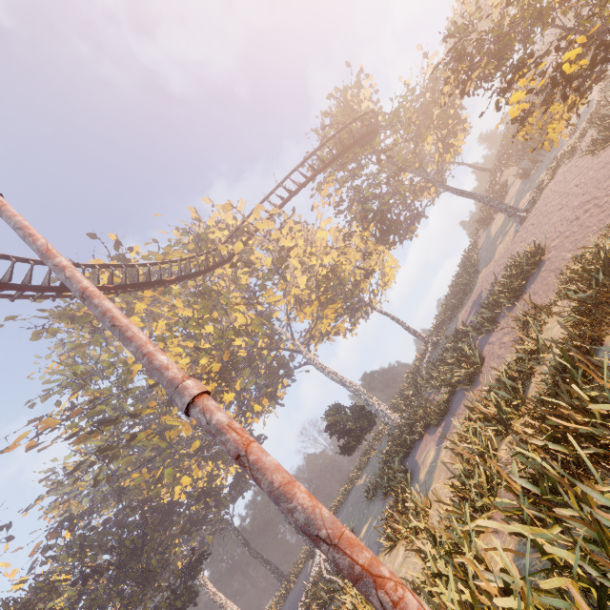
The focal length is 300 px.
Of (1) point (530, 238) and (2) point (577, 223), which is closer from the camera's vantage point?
(2) point (577, 223)

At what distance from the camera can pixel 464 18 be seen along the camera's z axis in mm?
9523

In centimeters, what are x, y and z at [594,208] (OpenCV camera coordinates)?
(1178, -394, 1242)

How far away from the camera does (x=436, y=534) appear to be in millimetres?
7895

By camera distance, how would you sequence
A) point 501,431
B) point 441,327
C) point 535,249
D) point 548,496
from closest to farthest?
point 548,496 < point 501,431 < point 535,249 < point 441,327

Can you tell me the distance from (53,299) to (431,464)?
21562mm

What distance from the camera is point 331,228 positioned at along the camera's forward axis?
110 ft

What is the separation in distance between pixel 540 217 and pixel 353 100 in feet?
58.5

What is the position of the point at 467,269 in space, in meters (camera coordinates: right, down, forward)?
(18.45, -4.06, 34.62)

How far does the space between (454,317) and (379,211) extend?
44.7 feet

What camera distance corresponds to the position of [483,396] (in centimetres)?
1097

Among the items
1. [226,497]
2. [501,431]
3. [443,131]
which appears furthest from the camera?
[226,497]

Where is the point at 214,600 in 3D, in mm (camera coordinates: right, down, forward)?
(-11619, 38176, 39344)

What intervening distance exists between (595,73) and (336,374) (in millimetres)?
26055

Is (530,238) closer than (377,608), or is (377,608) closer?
(377,608)

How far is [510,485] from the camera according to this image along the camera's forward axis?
208 inches

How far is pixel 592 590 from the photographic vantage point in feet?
10.5

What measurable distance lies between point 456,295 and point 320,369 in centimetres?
1566

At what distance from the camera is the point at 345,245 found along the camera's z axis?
32531mm

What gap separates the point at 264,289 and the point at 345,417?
560 inches

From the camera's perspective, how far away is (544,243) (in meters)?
15.5

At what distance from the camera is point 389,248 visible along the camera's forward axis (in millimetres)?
31062

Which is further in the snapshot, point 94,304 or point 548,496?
point 548,496
